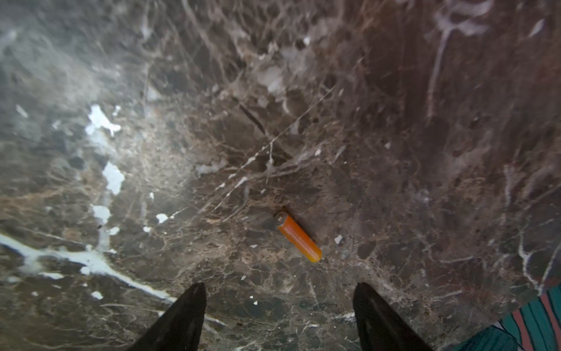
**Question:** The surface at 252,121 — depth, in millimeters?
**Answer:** Maybe 97 millimeters.

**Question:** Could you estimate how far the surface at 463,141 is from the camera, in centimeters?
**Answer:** Around 13.0 centimeters.

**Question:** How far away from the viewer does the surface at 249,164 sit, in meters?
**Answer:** Looks like 0.106 meters.

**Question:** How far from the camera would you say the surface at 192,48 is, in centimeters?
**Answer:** Somewhere near 8.0 centimeters.

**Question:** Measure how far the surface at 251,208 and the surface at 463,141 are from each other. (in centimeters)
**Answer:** Around 14.5 centimeters.

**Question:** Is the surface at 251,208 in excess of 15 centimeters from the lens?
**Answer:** Nope

